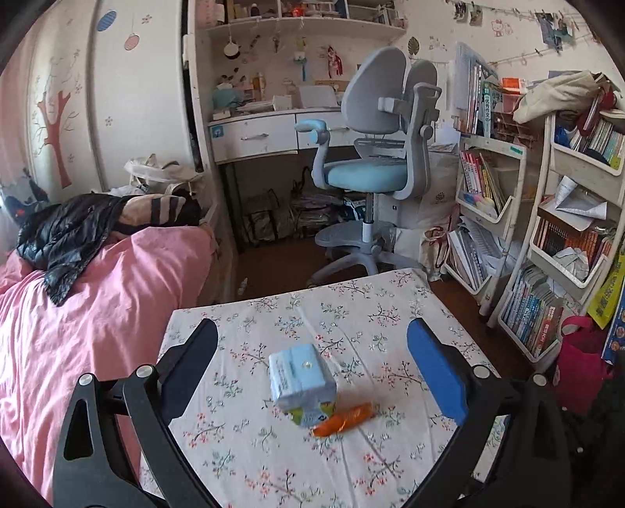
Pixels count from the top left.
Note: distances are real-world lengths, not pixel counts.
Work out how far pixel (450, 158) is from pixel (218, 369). I get 1040 mm.
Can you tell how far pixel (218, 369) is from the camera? I'd say 309 mm.
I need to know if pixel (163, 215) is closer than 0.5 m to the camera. No.
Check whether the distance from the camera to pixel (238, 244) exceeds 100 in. No.
